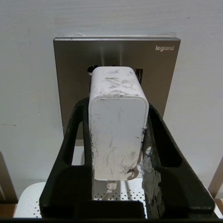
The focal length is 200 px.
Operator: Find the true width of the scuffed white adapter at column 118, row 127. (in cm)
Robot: about 3.2cm
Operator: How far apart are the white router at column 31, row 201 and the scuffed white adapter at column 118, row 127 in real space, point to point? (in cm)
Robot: about 16.0cm
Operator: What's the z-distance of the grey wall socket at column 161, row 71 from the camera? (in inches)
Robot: about 6.0in
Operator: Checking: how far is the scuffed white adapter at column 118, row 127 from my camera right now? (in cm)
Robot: about 11.2cm
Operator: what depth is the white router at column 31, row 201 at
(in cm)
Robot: about 21.7cm
